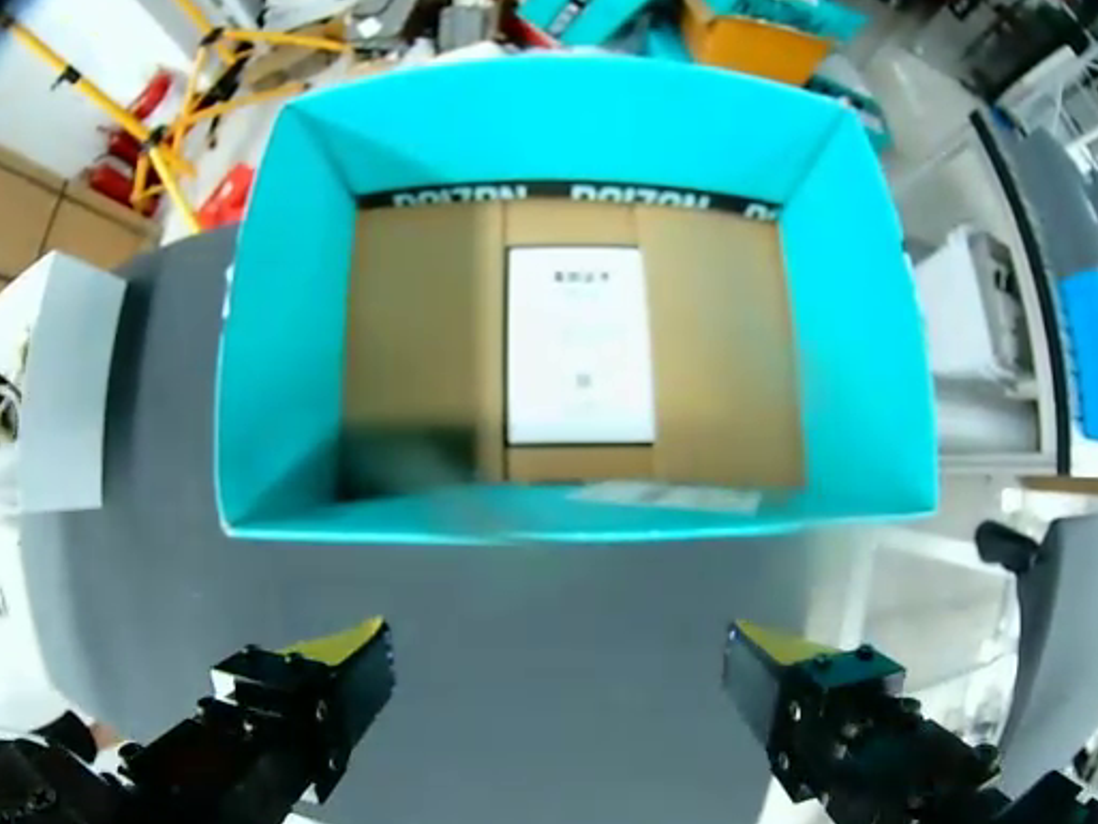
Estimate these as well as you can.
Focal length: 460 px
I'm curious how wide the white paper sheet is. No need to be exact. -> 11 cm
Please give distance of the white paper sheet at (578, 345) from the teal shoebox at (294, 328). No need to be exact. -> 21 cm
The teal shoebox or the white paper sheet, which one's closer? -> The teal shoebox
